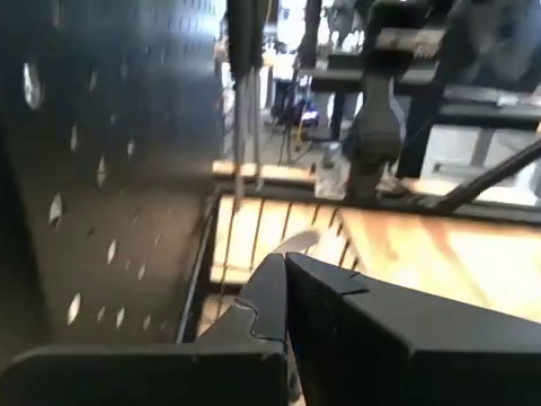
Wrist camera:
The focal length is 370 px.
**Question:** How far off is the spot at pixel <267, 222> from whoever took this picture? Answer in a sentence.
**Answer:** The camera's distance to the spot at pixel <267, 222> comes out to 58.1 cm.

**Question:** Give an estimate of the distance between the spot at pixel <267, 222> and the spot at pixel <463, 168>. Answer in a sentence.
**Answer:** Measured point to point, the spot at pixel <267, 222> and the spot at pixel <463, 168> are 332.3 cm apart.

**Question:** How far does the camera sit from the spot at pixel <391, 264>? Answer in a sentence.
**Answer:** The camera sees the spot at pixel <391, 264> at a depth of 49.8 cm.

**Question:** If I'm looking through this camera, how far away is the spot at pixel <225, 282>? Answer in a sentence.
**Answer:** The spot at pixel <225, 282> has a depth from the camera of 40.1 cm.

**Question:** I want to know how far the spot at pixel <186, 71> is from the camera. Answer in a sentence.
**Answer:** From the lens, the spot at pixel <186, 71> is about 24.6 cm away.

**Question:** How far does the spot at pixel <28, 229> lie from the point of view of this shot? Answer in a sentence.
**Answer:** The camera's distance to the spot at pixel <28, 229> comes out to 10.8 cm.

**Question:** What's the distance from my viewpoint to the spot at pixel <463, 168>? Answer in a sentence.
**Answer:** From where the picture was taken, the spot at pixel <463, 168> is about 337.7 cm away.

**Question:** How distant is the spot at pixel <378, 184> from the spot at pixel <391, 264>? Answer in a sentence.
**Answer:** Measured point to point, the spot at pixel <391, 264> and the spot at pixel <378, 184> are 19.1 cm apart.

